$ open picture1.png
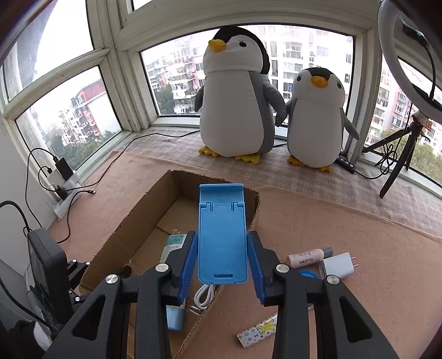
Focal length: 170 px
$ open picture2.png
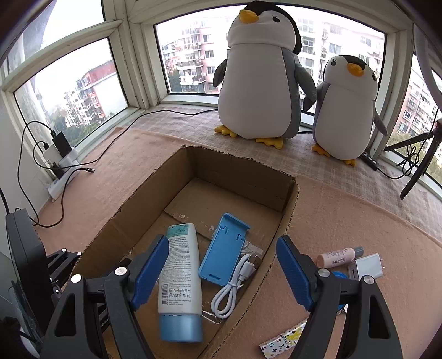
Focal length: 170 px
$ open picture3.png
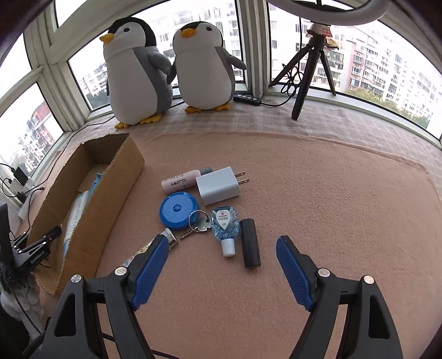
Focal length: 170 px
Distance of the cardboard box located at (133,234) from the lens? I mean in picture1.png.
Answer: I'd estimate 9.5 inches.
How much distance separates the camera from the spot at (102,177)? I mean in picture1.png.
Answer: Roughly 16.7 inches from the viewpoint.
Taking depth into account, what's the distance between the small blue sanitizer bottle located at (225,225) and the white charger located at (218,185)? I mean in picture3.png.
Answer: 2.0 inches
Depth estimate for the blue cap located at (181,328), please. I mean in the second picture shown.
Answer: 4.5 inches from the camera.
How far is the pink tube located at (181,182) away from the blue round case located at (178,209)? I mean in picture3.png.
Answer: About 1.5 inches, straight-line.
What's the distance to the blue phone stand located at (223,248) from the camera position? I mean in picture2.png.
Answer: 7.1 inches from the camera.
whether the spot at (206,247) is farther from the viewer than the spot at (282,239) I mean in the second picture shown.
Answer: Yes
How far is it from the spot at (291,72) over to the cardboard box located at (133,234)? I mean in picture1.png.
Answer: About 18.6 inches, straight-line.
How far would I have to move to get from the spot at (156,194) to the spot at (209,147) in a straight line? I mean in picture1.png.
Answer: ~7.3 inches
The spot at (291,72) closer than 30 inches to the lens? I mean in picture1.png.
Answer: Yes
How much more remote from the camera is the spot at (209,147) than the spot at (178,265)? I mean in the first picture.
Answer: Something like 12.4 inches.
